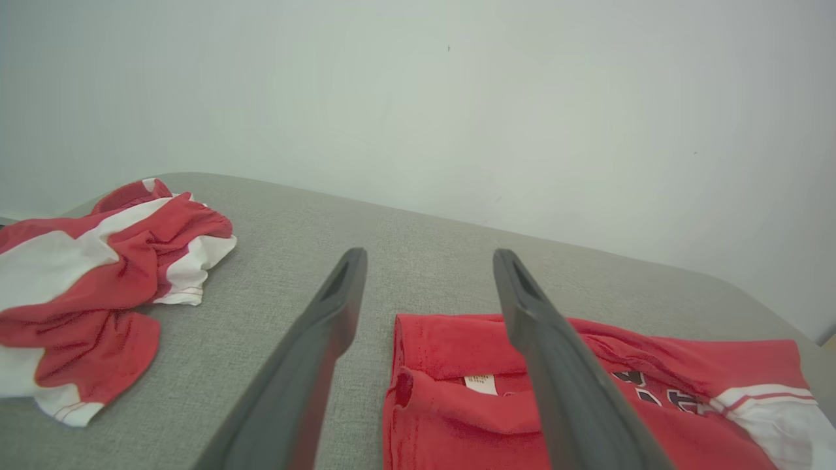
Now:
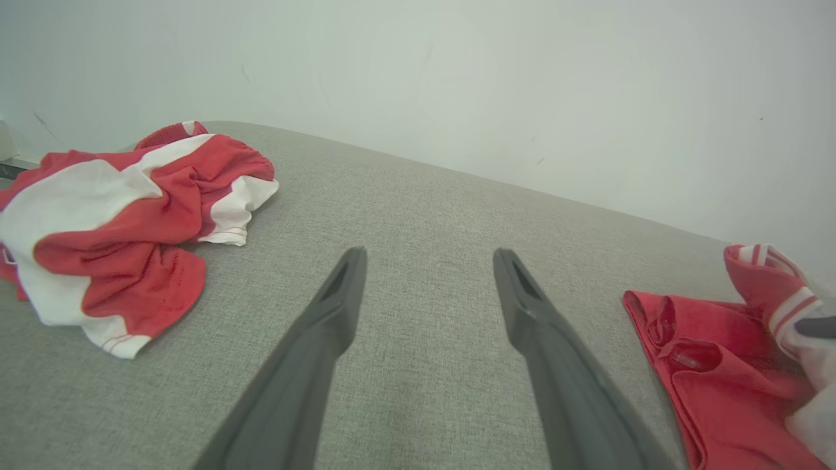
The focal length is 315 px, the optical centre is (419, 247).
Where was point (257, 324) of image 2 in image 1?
[210, 384]
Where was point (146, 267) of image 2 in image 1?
[100, 334]
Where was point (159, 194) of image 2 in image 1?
[116, 259]
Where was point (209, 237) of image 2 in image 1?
[164, 299]
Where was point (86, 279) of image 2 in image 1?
[40, 350]
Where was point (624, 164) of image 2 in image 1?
[573, 199]
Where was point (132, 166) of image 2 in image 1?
[88, 232]
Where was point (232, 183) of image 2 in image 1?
[189, 243]
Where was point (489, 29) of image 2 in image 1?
[441, 83]
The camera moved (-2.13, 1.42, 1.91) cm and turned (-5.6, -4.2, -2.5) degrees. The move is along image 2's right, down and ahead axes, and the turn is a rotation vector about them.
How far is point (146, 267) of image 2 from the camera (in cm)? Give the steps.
Match in image 1: (100, 334)
Lens distortion: too large to triangulate
Depth ≈ 17.4 cm
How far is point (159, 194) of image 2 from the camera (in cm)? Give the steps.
Match in image 1: (116, 259)
Lens distortion: too large to triangulate
Depth ≈ 20.6 cm
